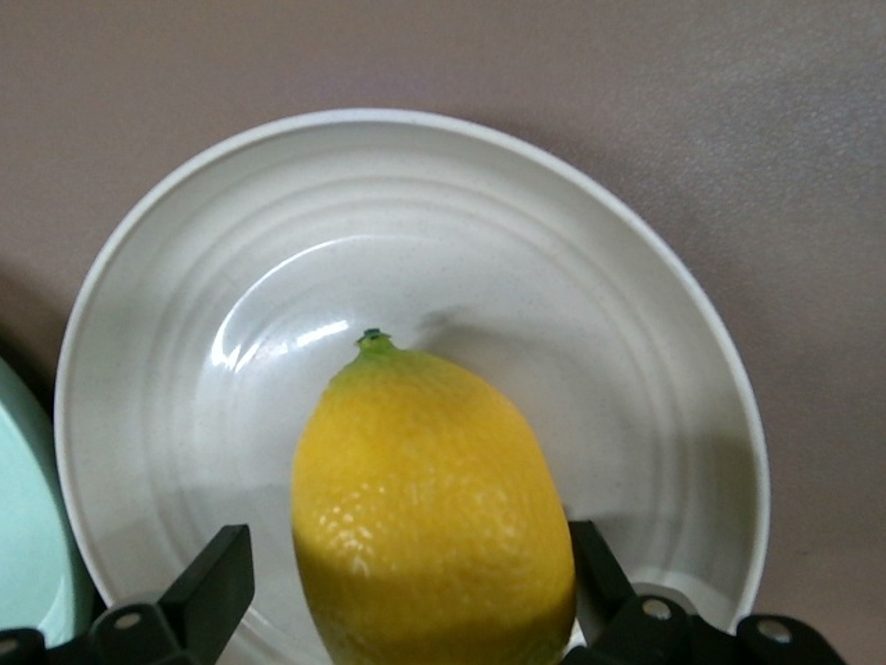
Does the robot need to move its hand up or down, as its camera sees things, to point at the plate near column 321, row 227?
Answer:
up
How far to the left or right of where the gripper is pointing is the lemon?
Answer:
right: 0.8 centimeters
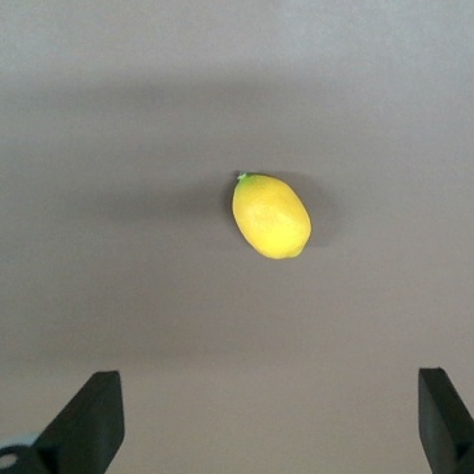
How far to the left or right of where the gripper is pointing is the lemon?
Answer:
left: 1.9 centimeters
